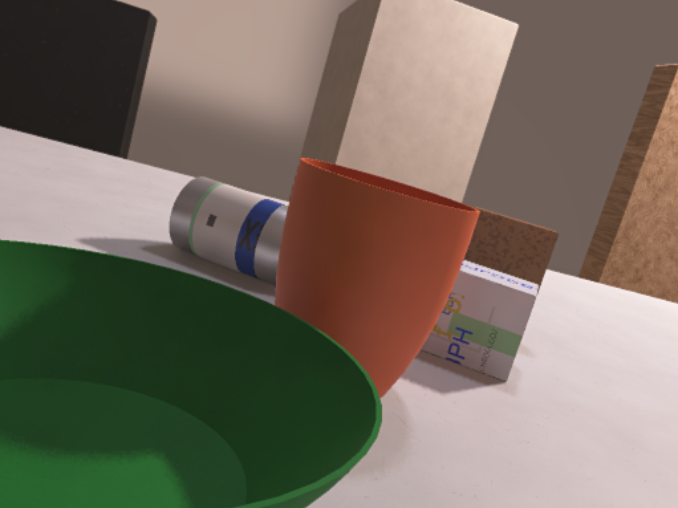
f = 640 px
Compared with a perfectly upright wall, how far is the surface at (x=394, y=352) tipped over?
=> 13 deg
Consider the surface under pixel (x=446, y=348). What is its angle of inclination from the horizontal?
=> 90 deg
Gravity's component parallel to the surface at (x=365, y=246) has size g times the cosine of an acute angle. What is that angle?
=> 2 deg
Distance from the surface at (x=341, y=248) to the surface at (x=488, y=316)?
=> 5.4 inches
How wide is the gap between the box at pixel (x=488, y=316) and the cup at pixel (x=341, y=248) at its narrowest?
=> 1.8 inches
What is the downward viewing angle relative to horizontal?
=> 11 deg
